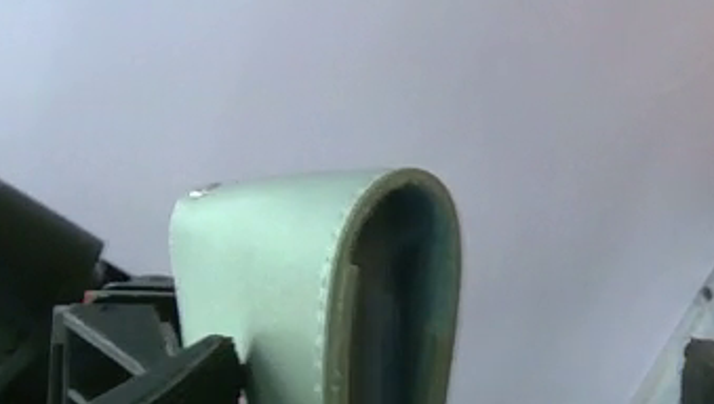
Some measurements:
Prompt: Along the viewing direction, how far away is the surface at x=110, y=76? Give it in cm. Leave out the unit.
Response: 64

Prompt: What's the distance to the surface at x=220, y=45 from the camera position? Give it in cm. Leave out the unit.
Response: 63

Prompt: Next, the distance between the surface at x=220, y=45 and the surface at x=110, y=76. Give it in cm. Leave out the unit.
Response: 8

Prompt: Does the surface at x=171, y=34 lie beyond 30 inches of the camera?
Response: No.

